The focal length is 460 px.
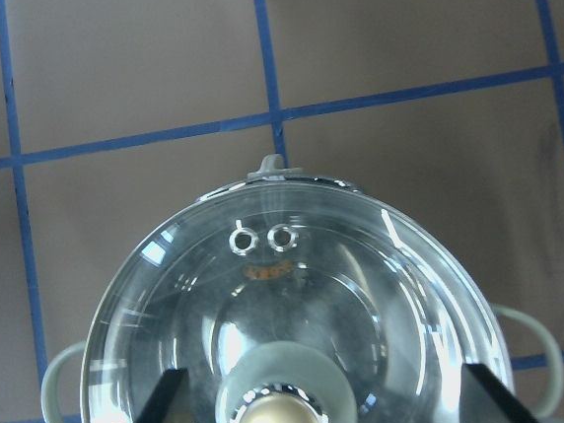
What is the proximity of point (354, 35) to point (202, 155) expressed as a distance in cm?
17.2

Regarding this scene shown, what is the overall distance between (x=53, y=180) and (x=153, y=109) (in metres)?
0.113

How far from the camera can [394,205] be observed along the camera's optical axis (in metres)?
0.390

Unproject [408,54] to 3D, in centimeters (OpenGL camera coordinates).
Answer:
(11.1, 13.7, -39.4)

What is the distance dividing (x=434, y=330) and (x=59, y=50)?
0.401 m

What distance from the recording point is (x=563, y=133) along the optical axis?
0.379 m

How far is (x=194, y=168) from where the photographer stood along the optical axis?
1.340 feet

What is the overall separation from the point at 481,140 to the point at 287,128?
6.59 inches

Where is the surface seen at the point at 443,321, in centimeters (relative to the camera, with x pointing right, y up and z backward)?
(9.2, -6.3, -25.9)

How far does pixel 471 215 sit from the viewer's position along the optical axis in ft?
1.260

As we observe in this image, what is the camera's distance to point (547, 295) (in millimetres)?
376

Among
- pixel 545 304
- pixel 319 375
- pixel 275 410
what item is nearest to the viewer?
pixel 275 410

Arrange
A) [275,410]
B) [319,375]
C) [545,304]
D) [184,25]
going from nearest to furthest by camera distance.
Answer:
[275,410], [319,375], [545,304], [184,25]

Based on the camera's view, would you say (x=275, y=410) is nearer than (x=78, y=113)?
Yes

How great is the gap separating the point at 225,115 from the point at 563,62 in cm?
29.6

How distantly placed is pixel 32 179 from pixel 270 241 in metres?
0.271

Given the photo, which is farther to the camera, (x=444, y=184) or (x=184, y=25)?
(x=184, y=25)

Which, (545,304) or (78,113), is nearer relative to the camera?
(545,304)

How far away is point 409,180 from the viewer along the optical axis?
0.390m

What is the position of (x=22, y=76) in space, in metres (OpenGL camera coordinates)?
(-0.243, 0.126, -0.427)

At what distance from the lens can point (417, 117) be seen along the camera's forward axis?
391mm

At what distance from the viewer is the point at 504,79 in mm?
386

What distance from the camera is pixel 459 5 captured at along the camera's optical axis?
39.2 centimetres
